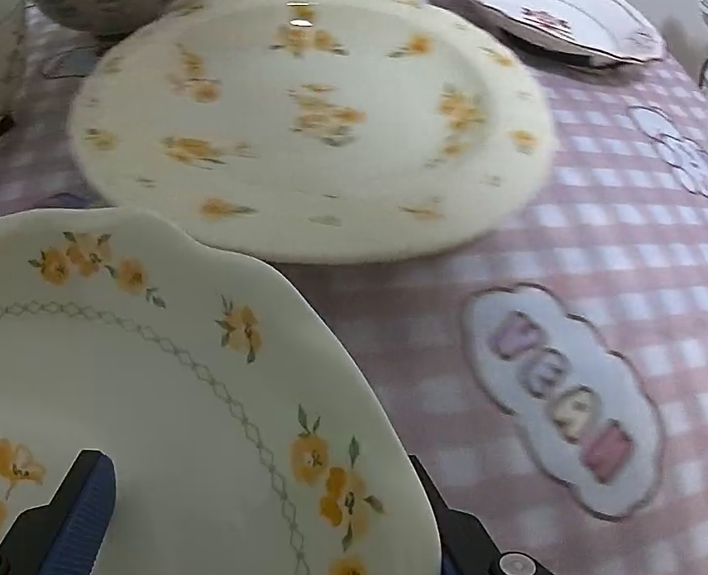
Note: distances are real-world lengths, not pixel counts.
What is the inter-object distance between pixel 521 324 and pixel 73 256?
0.150 meters

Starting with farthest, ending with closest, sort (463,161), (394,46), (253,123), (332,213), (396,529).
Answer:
(394,46)
(253,123)
(463,161)
(332,213)
(396,529)

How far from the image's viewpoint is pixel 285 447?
10.4 cm

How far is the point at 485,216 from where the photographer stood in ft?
0.528

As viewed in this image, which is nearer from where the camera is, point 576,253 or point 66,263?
point 66,263

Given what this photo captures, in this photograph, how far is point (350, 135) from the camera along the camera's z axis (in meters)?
0.220

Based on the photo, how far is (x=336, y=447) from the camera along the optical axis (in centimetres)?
9.7

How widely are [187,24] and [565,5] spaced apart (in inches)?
11.87

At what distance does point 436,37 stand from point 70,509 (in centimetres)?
25.3

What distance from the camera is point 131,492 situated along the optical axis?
108 millimetres

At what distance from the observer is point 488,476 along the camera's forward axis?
0.148 meters

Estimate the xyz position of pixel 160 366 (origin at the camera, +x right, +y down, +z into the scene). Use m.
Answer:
(-0.048, 0.019, 0.119)

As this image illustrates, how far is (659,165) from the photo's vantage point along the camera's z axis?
0.817ft

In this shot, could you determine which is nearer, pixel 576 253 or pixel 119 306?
pixel 119 306

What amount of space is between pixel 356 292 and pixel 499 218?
5.6cm

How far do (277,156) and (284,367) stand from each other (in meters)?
0.125

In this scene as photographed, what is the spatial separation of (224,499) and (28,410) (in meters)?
0.064

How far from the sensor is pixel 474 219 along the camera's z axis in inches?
6.27

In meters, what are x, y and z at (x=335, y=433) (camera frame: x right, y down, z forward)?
(-0.003, 0.029, 0.098)

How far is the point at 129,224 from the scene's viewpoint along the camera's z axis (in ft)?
0.398

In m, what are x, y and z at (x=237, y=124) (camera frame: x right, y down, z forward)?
(-0.050, -0.074, 0.218)

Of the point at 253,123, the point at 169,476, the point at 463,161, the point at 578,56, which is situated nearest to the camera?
the point at 169,476
